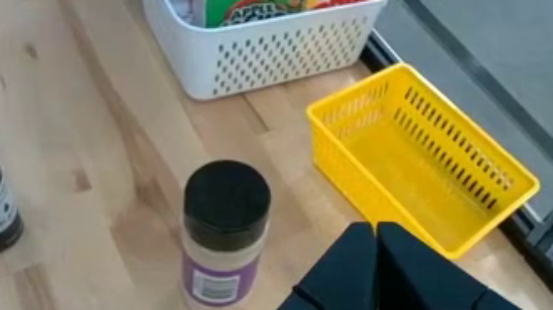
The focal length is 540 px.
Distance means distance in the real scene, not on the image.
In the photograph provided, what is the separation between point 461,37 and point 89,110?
1805 mm

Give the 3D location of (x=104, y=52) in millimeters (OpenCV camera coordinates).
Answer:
(-147, -88, 489)

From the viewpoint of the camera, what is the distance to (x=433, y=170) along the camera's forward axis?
0.447 metres

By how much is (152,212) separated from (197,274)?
0.096 metres

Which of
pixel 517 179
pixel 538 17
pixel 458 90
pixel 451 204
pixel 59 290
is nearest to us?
pixel 59 290

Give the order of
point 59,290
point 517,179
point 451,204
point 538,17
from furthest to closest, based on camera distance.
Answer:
1. point 538,17
2. point 451,204
3. point 517,179
4. point 59,290

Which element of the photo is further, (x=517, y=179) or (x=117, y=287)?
(x=517, y=179)

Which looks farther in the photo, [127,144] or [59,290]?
[127,144]

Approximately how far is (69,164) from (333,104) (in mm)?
198

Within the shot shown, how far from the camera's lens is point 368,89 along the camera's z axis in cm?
43.3

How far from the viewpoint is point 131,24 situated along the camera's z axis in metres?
0.516

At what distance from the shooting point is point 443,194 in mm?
435

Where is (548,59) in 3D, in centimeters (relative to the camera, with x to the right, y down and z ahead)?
(103.5, -36.6, 198.4)

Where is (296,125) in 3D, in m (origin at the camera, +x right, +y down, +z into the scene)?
(0.018, -0.025, 0.465)

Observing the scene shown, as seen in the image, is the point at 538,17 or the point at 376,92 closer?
the point at 376,92

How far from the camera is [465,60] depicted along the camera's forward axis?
1.904 m

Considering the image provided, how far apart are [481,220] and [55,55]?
37.7 cm

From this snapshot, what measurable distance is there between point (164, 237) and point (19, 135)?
5.43 inches

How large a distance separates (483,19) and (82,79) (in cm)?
195.4

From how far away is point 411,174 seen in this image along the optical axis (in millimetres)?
446

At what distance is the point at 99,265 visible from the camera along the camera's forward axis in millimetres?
368

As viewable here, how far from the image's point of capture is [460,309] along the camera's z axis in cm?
6.8

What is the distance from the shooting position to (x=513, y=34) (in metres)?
2.053
